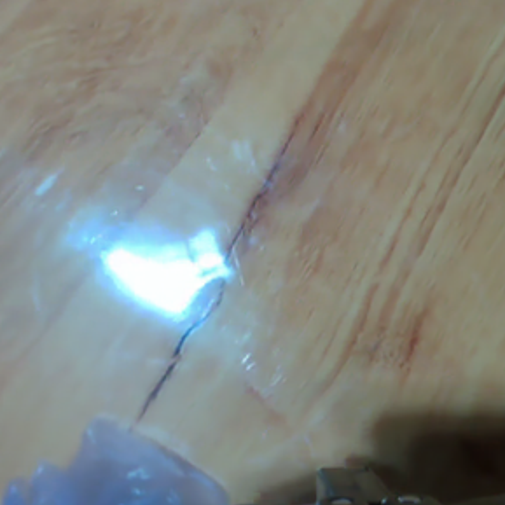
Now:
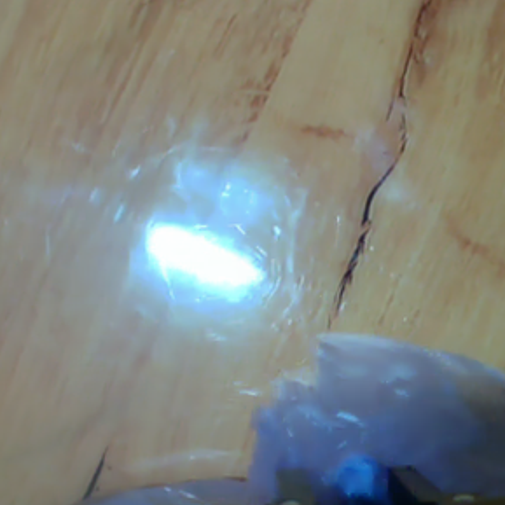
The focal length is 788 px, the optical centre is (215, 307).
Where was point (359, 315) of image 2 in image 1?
[155, 426]
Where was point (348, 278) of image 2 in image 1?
[153, 396]
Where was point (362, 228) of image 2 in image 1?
[173, 358]
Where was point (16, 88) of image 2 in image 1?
out of view
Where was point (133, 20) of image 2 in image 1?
[26, 146]
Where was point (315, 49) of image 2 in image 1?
[167, 207]
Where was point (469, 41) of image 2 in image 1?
[288, 230]
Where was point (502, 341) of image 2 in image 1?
[260, 474]
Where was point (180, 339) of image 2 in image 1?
[7, 417]
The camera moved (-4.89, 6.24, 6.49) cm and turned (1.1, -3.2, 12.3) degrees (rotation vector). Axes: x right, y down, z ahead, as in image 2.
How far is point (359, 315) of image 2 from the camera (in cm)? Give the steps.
Match in image 1: (155, 426)
Lens distortion: small
With the camera's turn undone = (155, 426) rotated by (-1.1, 3.2, -12.3) degrees = (227, 447)
Shift in x = 227 - 359 = -132 px
Pixels from centre = 227 - 215 = 12 px
Depth = (focal length * move right - pixels from centre * move ahead) / shift = (788 * (-4.89) - 12 * 6.49) / (-132) = (-3853.32 - 77.88) / (-132) = -3931.2 / (-132) = 29.8 cm
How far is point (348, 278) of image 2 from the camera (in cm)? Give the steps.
Match in image 1: (153, 396)
Lens distortion: small
With the camera's turn undone = (153, 396) rotated by (-1.1, 3.2, -12.3) degrees = (219, 418)
Shift in y = 418 - 278 = 140 px
Pixels from centre = 418 - 307 = 111 px
Depth = (focal length * move down - pixels from centre * move ahead) / shift = (788 * 6.24 - 111 * 6.49) / 140 = (4917.12 - 720.39) / 140 = 4196.73 / 140 = 30.0 cm
